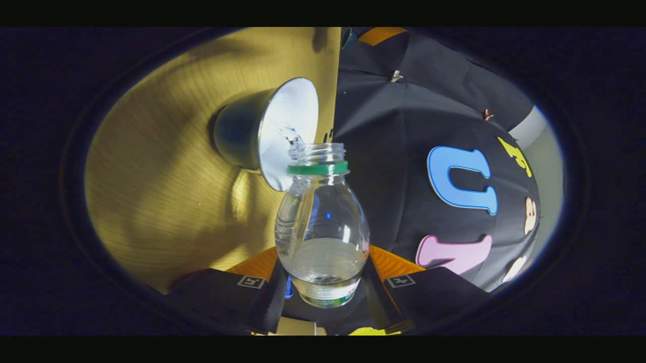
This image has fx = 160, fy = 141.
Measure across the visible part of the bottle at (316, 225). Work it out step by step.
Actual size ≈ 5.9 cm
Opposite edges: (275, 225), (368, 225)
Size in the image = 368 - 275 = 93 px
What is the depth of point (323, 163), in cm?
8.5
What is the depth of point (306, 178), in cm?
8.7
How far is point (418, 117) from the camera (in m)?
0.404
